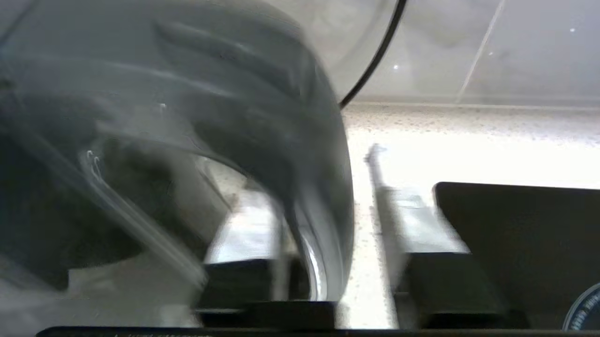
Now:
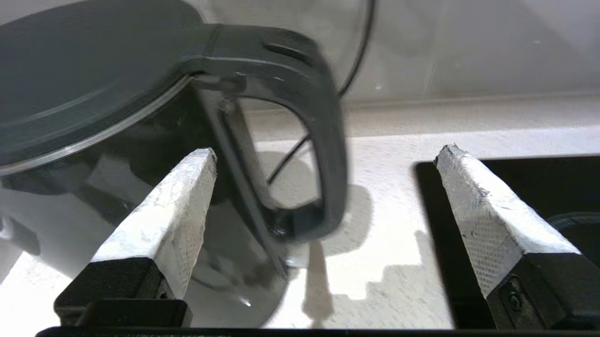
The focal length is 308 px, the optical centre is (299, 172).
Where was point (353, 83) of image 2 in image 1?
[372, 77]
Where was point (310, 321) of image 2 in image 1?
out of view
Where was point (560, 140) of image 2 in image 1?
out of view
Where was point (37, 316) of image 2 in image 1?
out of view
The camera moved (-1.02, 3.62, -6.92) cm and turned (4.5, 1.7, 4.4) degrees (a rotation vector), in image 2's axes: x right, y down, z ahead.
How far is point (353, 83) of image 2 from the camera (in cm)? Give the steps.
Same point in image 1: (372, 77)
Lens distortion: small
With the camera's turn undone = (372, 77) rotated by (-4.5, -1.7, -4.4) degrees = (355, 99)
Shift in y = 99 - 83 = 16 px
Pixels from centre = 99 - 172 = -73 px
Depth = (focal length * move down - pixels from centre * move ahead) / shift = (308 * 3.62 - (-73) * (-6.92)) / 16 = (1114.96 - 505.16) / 16 = 609.8 / 16 = 38.1 cm
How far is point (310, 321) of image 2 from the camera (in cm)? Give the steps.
Same point in image 1: out of view, so can't triangulate
Depth ~ 28.0 cm
